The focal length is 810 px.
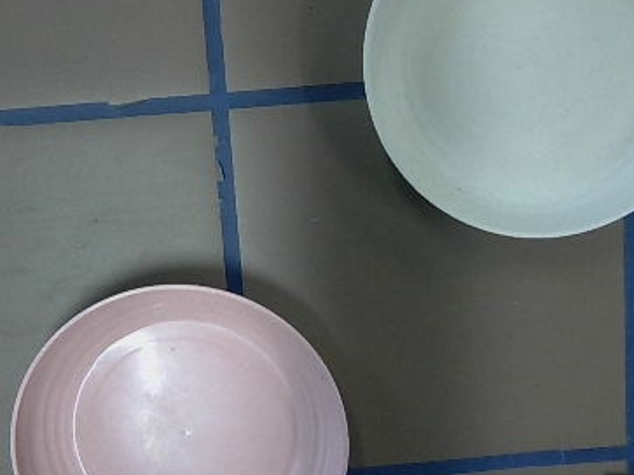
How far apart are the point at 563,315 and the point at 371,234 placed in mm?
130

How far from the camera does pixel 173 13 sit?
462 mm

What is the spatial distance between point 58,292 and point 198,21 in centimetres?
18.5

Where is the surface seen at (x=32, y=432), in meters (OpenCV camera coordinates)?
(-0.176, 0.121, 0.500)

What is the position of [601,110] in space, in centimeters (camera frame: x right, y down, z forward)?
(16.6, -7.4, 47.9)

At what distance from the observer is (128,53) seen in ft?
1.53

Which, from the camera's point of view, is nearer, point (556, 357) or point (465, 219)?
point (465, 219)

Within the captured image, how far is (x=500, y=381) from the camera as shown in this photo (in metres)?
0.52

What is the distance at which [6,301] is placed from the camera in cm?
49.2

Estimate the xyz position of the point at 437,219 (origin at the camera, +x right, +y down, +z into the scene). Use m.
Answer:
(0.073, -0.011, 0.493)

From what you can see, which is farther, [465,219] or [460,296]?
[460,296]

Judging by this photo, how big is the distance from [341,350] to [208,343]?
8.3 cm

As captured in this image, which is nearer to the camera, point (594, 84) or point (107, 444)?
point (594, 84)

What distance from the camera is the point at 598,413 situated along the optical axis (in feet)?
1.72

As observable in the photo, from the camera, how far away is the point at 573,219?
477 millimetres

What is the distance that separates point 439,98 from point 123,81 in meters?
0.18

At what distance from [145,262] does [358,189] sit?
137 millimetres

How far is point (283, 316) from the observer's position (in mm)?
504

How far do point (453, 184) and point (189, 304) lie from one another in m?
0.17

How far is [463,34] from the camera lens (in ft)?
1.53

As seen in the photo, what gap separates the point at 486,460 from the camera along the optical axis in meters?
0.53
